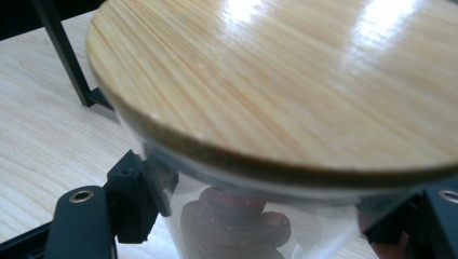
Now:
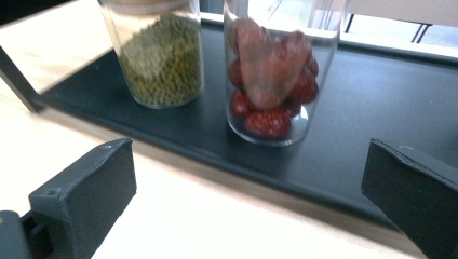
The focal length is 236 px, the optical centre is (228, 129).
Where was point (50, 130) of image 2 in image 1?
[99, 121]
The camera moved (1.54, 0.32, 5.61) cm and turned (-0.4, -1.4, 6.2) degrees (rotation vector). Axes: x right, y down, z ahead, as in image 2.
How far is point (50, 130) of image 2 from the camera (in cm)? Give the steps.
In image 1: (99, 121)
Lens distortion: small
Corrected for the turn = (99, 121) rotated by (0.4, 1.4, -6.2) degrees = (106, 133)
Parallax in x = 106 - 50 = 56 px
Pixels from centre = 106 - 228 = -122 px
Depth = (focal length * move right - pixels from centre * move ahead) / parallax = (236 * 1.54 - (-122) * 5.61) / 56 = (363.44 - (-684.42)) / 56 = 1047.86 / 56 = 18.7 cm
